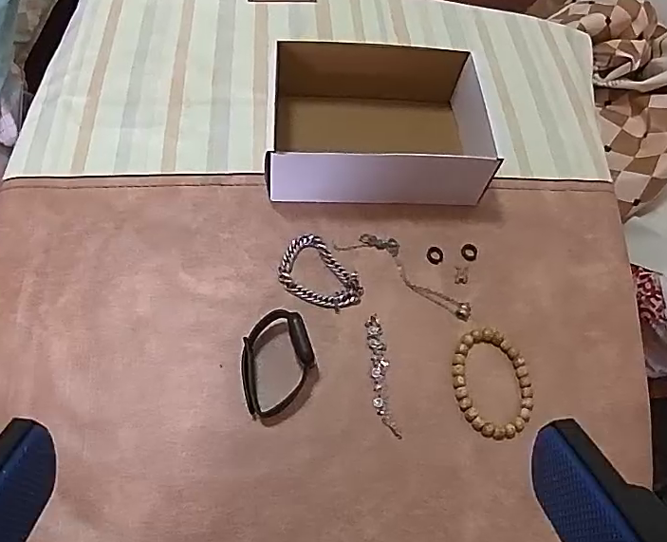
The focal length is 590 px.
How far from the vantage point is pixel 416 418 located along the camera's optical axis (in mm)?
414

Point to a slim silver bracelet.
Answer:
(379, 373)

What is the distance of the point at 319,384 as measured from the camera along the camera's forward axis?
416mm

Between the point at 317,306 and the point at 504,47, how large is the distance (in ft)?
1.207

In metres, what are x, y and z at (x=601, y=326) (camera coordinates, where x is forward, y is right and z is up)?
(0.459, 0.229, -0.048)

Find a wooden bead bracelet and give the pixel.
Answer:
(492,383)

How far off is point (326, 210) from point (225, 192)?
8.6 cm

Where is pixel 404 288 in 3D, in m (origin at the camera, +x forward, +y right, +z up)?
(0.456, 0.056, -0.014)

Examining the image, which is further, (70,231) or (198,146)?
(198,146)

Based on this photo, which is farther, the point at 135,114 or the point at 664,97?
the point at 664,97

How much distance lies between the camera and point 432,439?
16.06 inches

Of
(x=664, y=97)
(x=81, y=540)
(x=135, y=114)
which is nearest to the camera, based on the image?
(x=81, y=540)

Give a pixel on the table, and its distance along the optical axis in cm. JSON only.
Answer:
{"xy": [115, 368], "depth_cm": 40.3}

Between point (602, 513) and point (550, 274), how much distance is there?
16.38 inches

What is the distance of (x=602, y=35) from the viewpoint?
88.2 cm

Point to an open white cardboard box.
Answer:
(379, 140)

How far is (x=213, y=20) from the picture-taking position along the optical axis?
563 millimetres

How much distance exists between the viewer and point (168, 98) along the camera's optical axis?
51.3 centimetres

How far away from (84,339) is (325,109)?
292mm

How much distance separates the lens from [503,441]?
16.21 inches

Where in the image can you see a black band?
[276,377]

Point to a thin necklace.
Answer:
[413, 278]

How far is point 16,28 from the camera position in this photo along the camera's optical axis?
56.1cm
